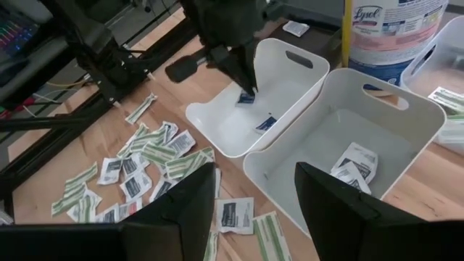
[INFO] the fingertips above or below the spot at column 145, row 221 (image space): above
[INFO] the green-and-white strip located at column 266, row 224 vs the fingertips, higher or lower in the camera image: lower
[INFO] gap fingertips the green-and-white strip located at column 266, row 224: 23.2cm
